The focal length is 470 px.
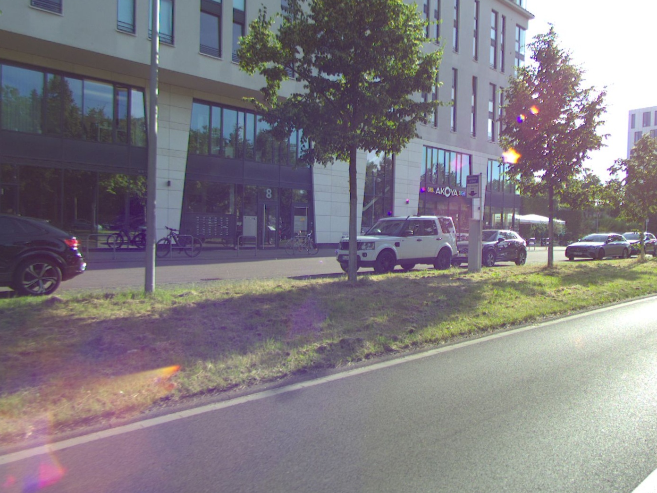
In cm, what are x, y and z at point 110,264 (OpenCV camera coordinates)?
(-701, 54, 1551)

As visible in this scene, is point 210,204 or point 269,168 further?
point 210,204

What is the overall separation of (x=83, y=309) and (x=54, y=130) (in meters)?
14.3

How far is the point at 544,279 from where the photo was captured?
42.9 feet

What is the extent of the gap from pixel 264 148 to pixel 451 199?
81.2 ft

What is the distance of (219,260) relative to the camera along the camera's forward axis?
58.8 ft

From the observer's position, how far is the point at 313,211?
26.6m

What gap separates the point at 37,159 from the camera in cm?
1849

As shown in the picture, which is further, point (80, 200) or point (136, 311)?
point (80, 200)

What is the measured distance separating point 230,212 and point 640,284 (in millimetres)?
18036

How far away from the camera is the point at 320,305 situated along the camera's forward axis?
8.30 metres

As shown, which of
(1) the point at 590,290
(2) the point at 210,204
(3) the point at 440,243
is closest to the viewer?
(1) the point at 590,290

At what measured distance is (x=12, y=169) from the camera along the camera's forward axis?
58.8 feet

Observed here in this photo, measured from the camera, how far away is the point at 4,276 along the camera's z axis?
868cm

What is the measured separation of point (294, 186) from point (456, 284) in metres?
15.5

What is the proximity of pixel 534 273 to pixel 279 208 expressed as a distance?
45.9 ft

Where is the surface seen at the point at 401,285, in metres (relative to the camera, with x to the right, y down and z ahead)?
(1.74, 0.90, 11.08)

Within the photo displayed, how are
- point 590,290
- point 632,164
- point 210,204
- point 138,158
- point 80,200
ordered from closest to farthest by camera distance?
point 590,290
point 80,200
point 138,158
point 632,164
point 210,204

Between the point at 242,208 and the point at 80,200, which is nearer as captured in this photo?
the point at 80,200

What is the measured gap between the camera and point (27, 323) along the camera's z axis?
6.59 metres

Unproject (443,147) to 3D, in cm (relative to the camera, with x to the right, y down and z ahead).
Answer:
(836, -689, 3338)

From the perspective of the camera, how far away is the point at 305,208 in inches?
1188

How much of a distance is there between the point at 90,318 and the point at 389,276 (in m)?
7.38
